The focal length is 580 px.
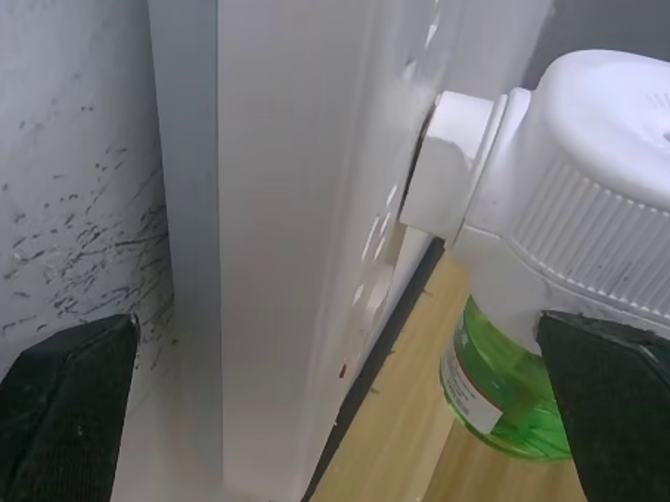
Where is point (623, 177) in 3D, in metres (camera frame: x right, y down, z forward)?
(0.043, -0.011, 0.091)

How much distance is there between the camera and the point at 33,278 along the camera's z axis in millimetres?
80

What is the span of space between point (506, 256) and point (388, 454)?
0.277 meters

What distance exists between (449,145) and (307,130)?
1.71 inches

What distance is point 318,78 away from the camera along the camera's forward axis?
0.069 meters

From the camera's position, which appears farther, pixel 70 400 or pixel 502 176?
pixel 502 176

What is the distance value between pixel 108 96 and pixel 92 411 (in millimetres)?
43

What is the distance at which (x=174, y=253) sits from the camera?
0.100 metres

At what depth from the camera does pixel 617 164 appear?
91 mm

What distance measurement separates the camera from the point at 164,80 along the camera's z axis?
7.8cm

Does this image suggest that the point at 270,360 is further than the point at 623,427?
Yes

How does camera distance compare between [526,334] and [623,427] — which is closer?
[623,427]

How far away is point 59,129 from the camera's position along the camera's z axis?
2.94 inches

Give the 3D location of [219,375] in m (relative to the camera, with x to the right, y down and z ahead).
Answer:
(-0.024, 0.025, 0.115)

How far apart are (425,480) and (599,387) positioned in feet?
0.944

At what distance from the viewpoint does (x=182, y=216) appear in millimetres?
93

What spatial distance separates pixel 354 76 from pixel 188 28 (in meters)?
0.021

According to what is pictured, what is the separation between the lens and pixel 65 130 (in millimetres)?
76

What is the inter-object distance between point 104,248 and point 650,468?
8.2 centimetres

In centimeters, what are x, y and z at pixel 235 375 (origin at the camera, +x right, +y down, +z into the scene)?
(-2.0, 2.5, 11.3)

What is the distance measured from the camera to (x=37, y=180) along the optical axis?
0.244 ft
